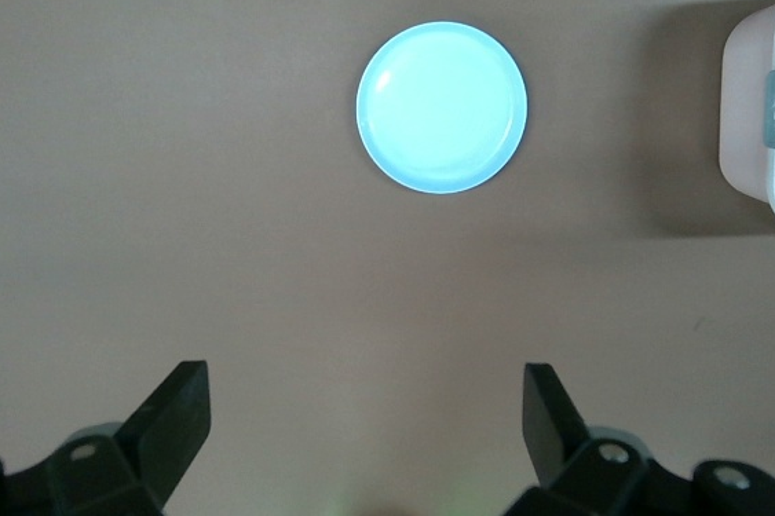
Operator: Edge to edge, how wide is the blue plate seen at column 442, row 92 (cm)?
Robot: 18.5 cm
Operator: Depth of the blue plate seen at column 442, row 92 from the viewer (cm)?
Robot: 58.9 cm
